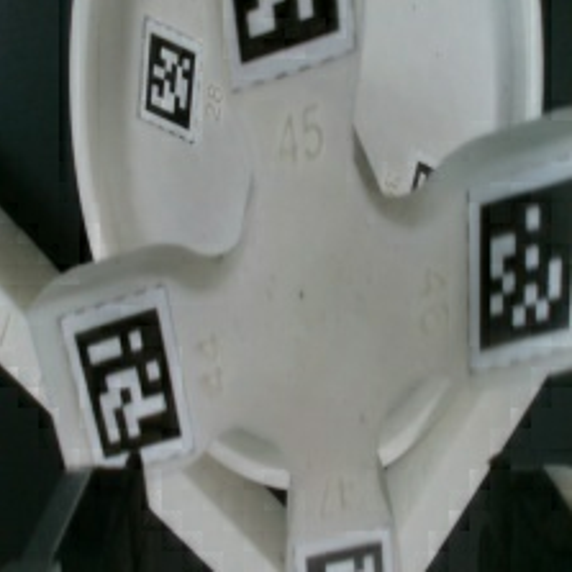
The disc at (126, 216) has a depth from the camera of 198 mm.
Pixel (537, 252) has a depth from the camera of 87 mm.
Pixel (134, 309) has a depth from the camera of 91 mm.
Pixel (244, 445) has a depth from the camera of 225 mm.
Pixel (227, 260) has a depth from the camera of 92 mm.
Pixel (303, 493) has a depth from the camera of 100 mm.
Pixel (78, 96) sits 176 mm from the camera.
